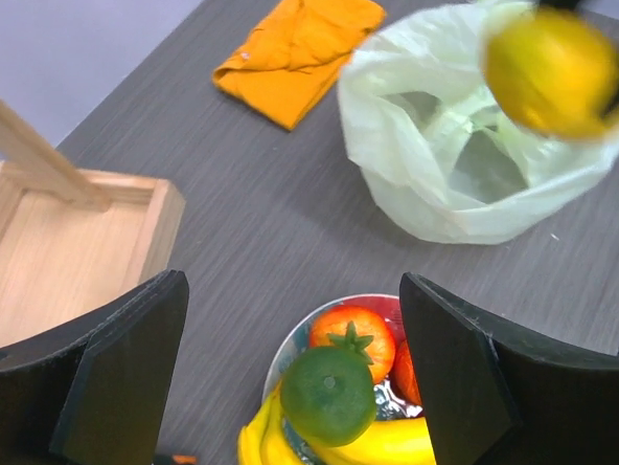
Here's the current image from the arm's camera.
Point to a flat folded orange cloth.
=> (301, 41)
